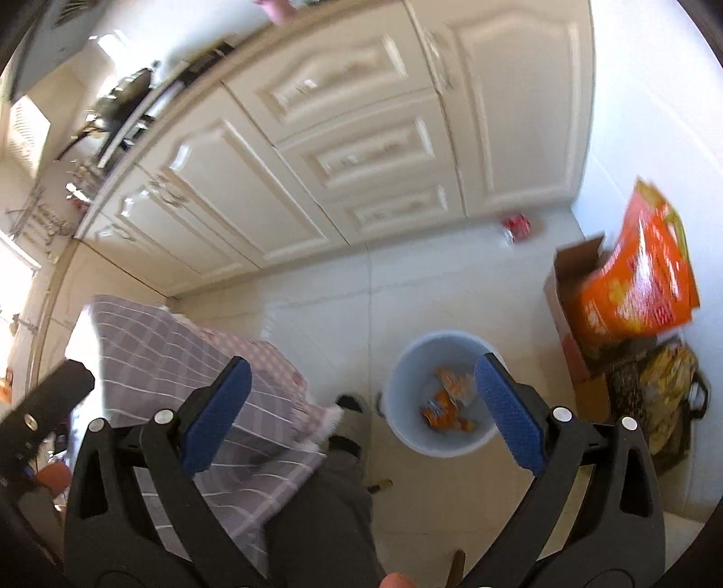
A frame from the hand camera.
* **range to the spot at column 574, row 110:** 44 cm
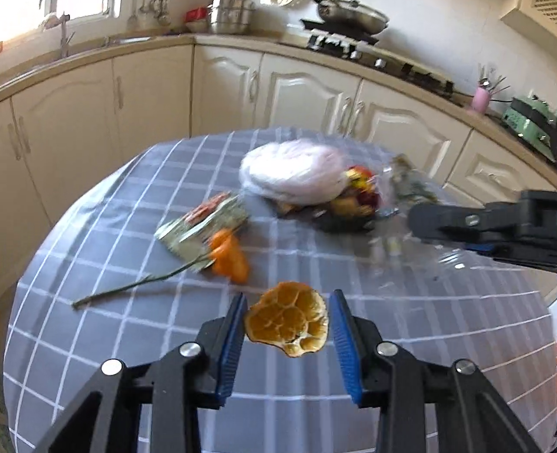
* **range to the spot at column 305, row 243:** 23 cm
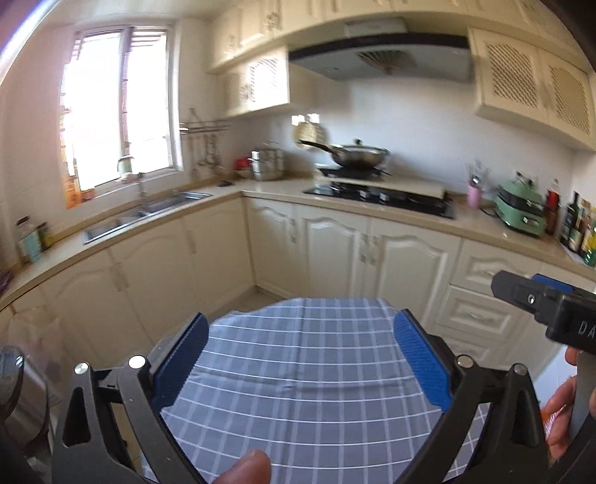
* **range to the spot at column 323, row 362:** 38 cm
